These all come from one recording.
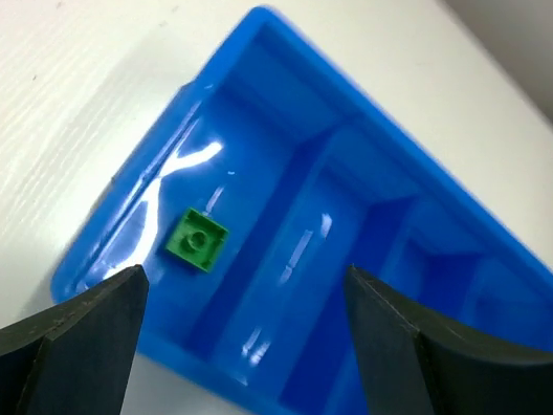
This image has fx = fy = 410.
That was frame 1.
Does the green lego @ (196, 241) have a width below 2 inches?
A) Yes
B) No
A
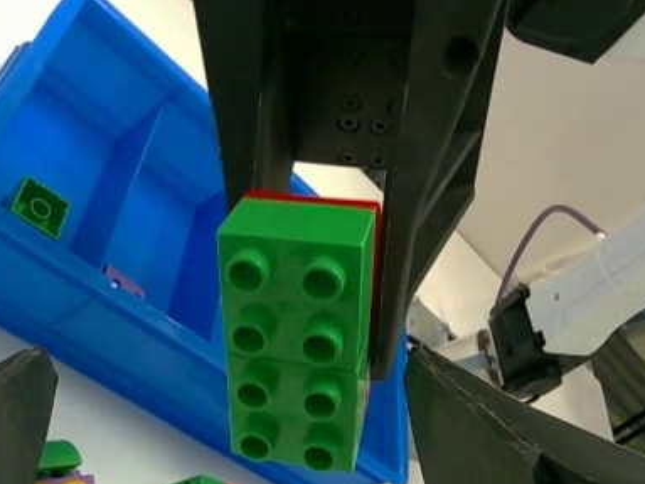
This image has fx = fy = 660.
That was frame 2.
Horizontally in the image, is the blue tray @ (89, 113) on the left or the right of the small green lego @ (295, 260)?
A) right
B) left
B
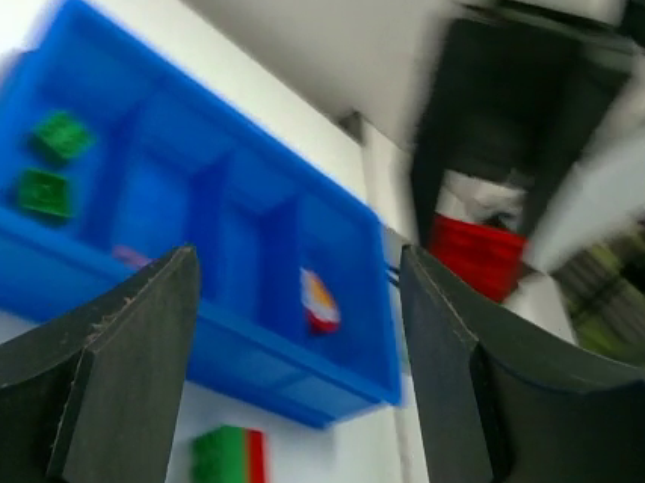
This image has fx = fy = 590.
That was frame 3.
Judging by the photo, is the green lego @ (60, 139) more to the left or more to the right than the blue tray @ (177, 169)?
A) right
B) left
B
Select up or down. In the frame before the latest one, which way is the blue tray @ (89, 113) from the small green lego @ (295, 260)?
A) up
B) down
A
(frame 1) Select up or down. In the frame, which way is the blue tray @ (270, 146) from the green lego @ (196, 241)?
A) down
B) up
B
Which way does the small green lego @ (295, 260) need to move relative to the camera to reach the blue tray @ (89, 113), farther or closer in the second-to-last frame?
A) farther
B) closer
A
